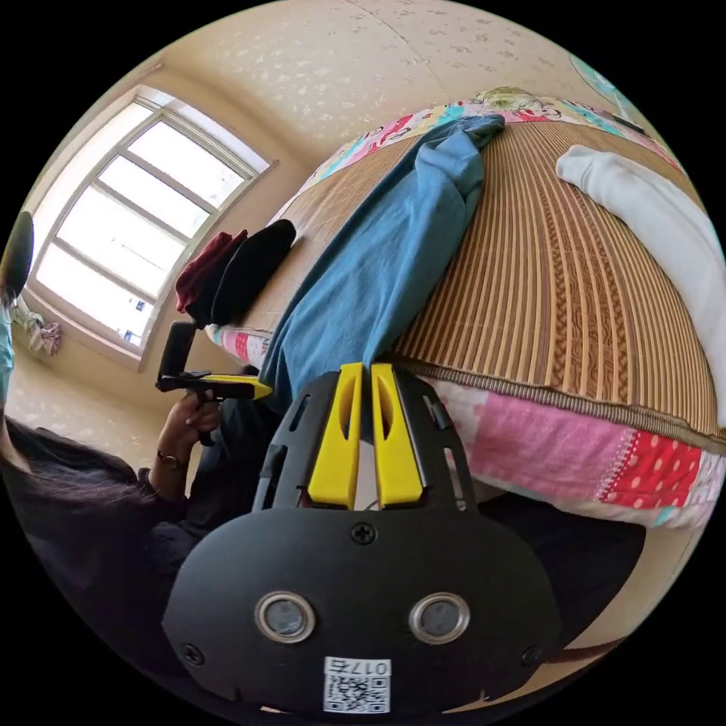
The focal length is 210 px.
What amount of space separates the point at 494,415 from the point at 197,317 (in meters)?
0.70

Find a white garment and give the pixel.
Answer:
(666, 219)

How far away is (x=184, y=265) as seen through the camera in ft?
2.93

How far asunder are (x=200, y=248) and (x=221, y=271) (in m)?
0.87

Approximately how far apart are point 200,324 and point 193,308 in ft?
0.21

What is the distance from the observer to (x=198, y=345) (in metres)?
1.07

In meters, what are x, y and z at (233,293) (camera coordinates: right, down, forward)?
(-0.283, -0.168, 0.394)

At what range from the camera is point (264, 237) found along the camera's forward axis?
0.37m

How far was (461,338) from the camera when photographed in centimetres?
12.0

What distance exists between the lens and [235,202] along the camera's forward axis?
3.078 ft

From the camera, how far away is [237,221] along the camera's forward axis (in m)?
1.00

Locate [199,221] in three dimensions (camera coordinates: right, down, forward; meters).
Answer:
(-1.081, -0.985, 0.927)

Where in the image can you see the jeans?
(394, 242)

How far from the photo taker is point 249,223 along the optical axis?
105.2 cm

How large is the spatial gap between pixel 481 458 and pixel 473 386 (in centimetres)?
4.2

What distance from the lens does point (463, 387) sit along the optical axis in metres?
0.11
